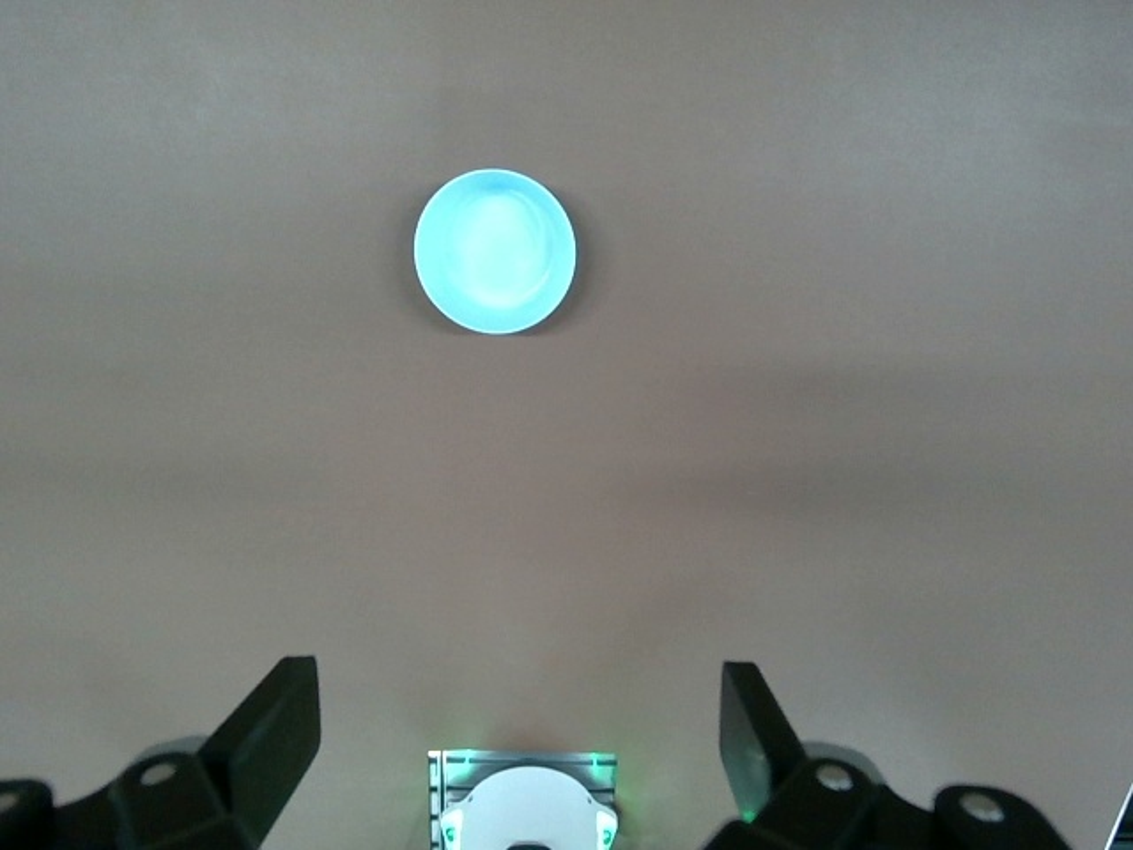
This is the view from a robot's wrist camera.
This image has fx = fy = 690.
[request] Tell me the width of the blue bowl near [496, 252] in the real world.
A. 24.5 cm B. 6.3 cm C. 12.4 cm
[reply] C
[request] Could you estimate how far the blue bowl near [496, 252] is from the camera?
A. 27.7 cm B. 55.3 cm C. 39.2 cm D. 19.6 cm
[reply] B
